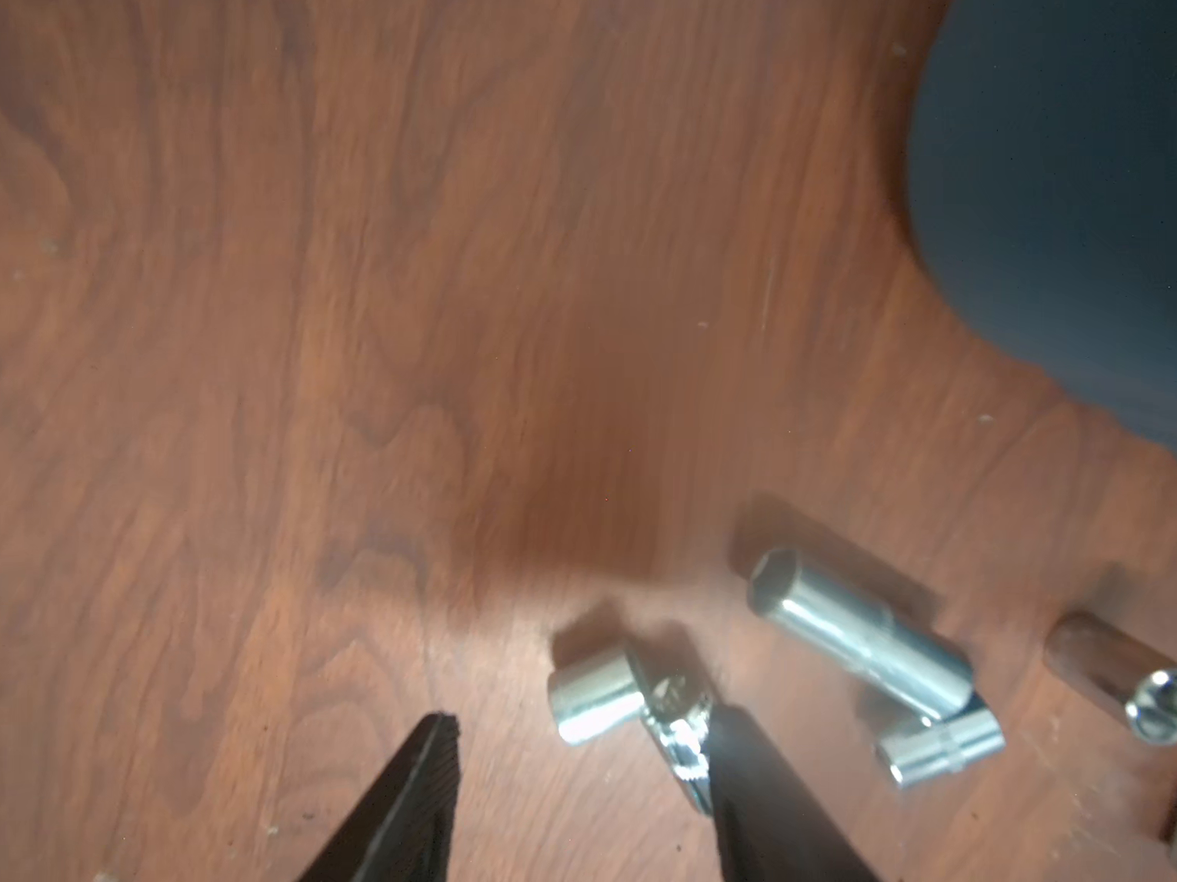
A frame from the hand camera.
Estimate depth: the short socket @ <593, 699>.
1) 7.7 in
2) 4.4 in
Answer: 2)
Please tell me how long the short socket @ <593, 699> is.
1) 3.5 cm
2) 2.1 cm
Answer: 2)
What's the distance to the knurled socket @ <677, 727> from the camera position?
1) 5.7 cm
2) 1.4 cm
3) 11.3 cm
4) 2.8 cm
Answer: 3)
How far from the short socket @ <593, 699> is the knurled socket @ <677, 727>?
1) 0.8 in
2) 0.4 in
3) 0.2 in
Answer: 1)
